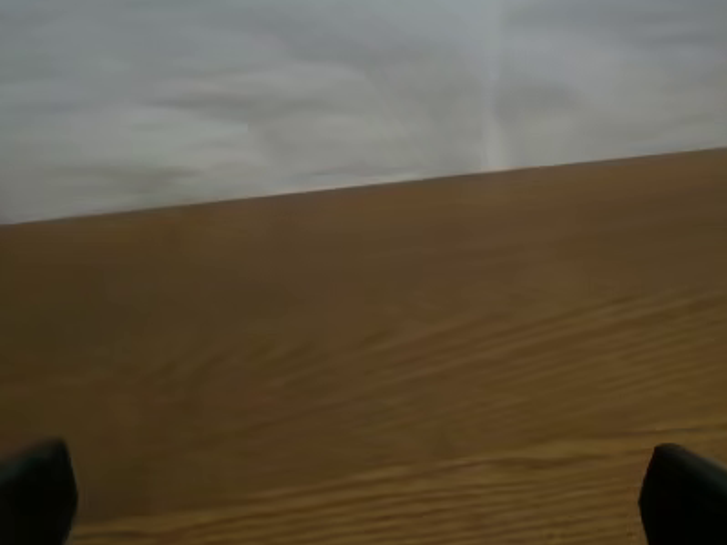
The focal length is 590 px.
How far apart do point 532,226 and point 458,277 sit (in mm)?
117

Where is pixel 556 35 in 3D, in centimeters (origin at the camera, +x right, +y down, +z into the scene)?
(19.8, -24.3, 60.4)

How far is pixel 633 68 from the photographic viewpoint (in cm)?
63.7

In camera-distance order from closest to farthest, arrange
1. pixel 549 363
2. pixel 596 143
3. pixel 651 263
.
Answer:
pixel 549 363 < pixel 651 263 < pixel 596 143

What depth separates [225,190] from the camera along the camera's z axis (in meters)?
0.628

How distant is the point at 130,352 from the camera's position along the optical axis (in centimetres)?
41.1

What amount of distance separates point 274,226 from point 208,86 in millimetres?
153

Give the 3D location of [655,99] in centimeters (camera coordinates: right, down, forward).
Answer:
(32.5, -19.3, 65.8)

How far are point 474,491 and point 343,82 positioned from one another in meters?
0.427

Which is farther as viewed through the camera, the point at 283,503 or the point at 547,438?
the point at 547,438

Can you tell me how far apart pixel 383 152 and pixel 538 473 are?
407 mm

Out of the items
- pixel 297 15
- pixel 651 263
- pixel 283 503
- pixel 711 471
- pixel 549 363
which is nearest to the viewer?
pixel 711 471

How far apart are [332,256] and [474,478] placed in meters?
0.254

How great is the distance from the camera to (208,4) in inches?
21.18

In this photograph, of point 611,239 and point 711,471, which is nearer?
point 711,471

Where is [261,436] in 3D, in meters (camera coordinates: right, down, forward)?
(-0.059, 0.094, 0.339)

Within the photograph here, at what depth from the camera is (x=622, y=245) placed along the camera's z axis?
1.674ft

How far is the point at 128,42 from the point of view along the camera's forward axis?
54.2cm

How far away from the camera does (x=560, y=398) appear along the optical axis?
1.169 feet

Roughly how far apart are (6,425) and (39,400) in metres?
0.024

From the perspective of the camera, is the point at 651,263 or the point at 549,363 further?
the point at 651,263

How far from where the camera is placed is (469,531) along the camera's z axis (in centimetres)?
28.2

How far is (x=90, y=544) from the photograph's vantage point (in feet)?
0.929
